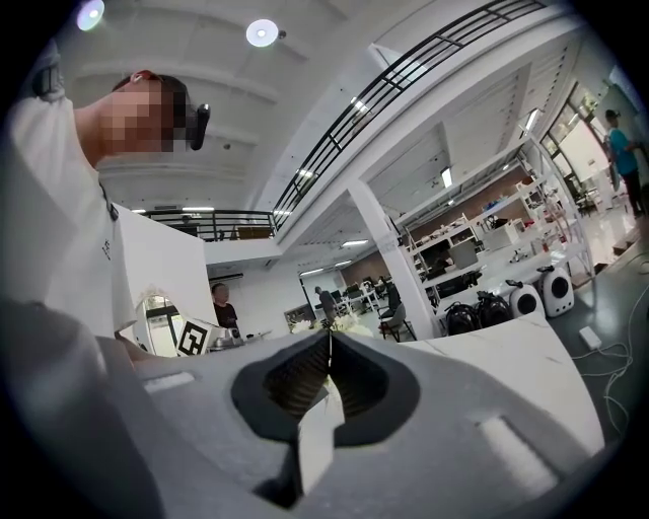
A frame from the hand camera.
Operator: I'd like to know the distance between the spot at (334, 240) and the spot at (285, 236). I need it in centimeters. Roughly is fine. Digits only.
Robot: 167
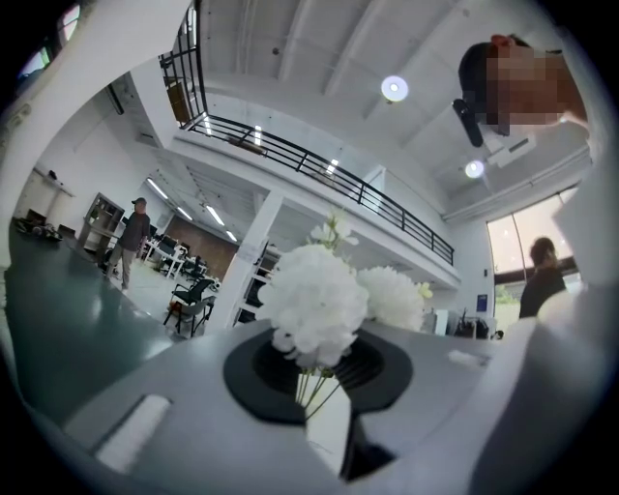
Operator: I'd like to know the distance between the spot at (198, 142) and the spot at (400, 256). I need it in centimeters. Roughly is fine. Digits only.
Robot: 424
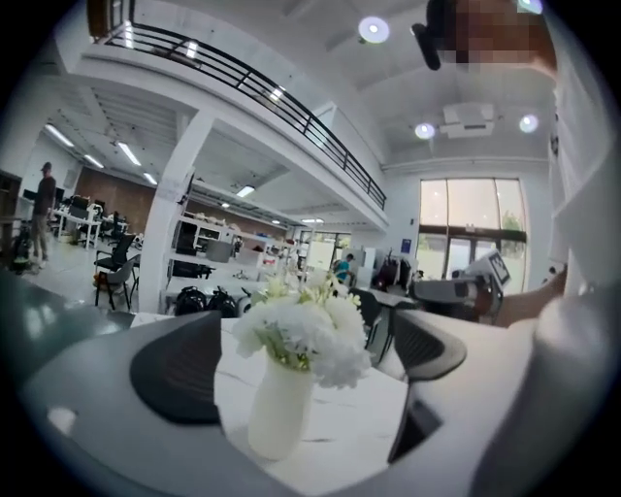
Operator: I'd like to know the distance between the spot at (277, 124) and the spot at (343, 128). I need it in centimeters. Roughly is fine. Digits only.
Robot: 249
